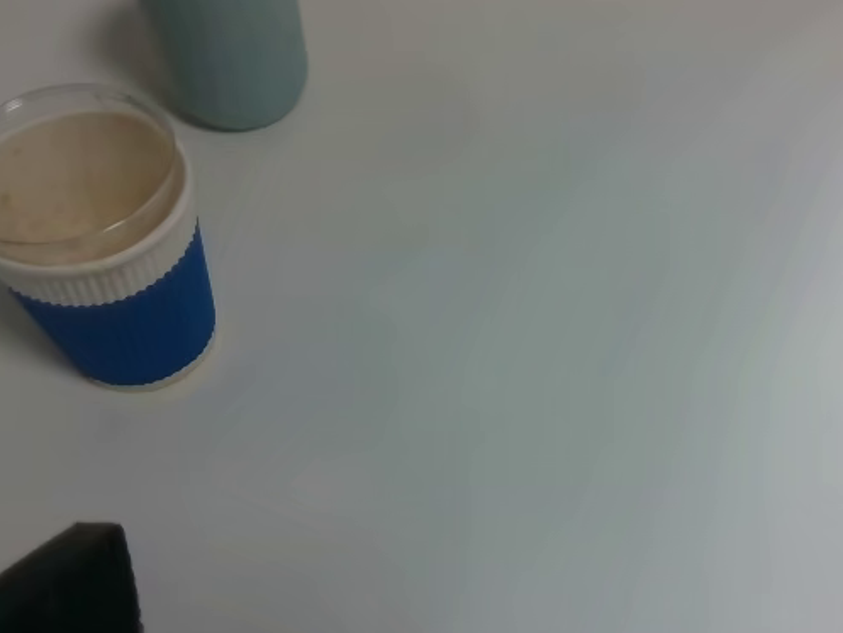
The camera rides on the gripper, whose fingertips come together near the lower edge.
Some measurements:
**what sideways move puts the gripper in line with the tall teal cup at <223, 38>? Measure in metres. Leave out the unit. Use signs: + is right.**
-0.129

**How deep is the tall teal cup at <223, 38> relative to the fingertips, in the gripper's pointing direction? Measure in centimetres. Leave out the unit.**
33.4

